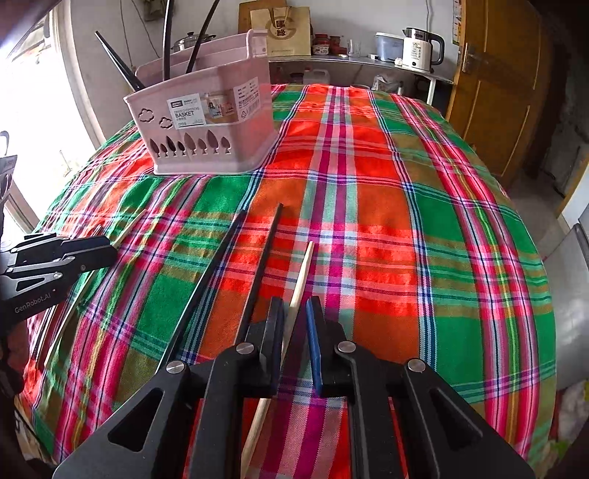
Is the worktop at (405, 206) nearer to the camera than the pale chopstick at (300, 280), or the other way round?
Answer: The pale chopstick
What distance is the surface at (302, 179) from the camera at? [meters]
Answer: ~0.195 m
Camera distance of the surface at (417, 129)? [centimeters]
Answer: ~27.7 cm
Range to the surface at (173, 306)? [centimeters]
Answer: ~13.2 cm
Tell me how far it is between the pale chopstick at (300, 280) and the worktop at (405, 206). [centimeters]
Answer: ~10.7 cm
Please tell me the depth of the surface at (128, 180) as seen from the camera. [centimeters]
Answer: ~23.2 cm
